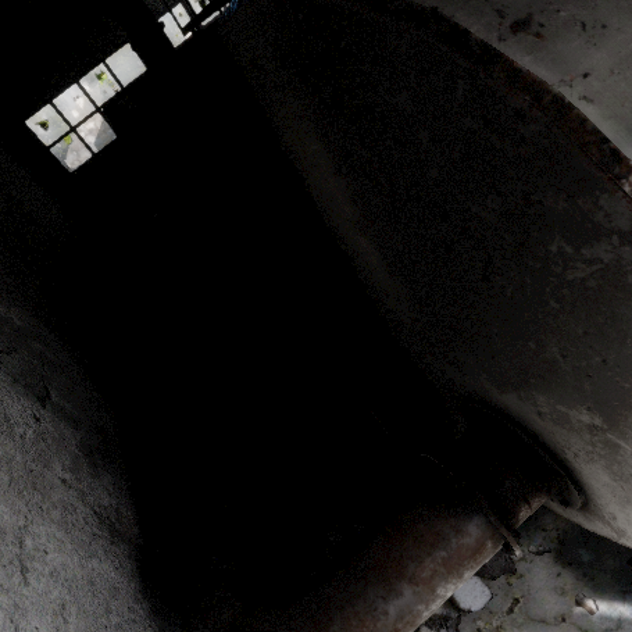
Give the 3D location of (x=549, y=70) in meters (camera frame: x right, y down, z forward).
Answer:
(0.53, -0.56, 1.11)

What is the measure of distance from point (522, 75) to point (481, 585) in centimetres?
337

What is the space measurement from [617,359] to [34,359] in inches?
206

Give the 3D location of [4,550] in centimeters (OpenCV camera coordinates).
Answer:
(-184, 139, 240)

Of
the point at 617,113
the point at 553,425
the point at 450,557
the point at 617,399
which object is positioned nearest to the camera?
the point at 617,113

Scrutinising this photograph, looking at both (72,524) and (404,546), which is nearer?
(404,546)

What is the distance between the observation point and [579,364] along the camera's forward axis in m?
1.70

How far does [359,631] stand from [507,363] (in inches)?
64.6

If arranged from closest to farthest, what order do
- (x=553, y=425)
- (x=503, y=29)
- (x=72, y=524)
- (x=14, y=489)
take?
1. (x=503, y=29)
2. (x=553, y=425)
3. (x=14, y=489)
4. (x=72, y=524)

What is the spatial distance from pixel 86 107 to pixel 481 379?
42720mm

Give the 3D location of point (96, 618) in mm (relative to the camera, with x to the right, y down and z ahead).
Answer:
(-1412, 1949, 2617)

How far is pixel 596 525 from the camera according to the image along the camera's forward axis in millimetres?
2672

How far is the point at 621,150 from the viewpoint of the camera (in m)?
1.07

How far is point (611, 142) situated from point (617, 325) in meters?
0.59

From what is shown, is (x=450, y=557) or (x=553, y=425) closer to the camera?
(x=553, y=425)

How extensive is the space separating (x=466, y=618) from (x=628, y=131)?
3.31 metres

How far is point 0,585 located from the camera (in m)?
2.20

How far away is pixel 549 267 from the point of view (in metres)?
1.47

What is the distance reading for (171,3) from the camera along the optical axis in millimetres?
18019

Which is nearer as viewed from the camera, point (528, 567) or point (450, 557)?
point (450, 557)

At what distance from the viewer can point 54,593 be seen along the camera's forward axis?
8.13 ft

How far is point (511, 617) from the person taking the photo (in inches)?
118

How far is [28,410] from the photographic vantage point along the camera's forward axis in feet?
12.5
